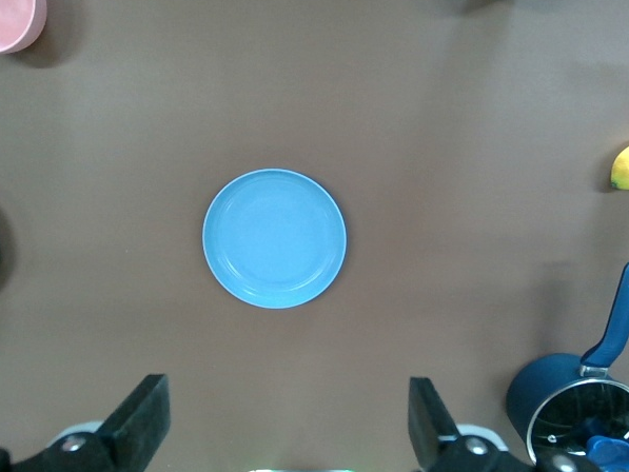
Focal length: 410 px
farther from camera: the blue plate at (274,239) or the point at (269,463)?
The point at (269,463)
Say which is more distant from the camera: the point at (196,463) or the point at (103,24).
The point at (196,463)
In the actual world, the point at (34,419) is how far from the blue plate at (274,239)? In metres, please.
Approximately 0.509 m
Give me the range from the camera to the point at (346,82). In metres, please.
Approximately 0.542 m
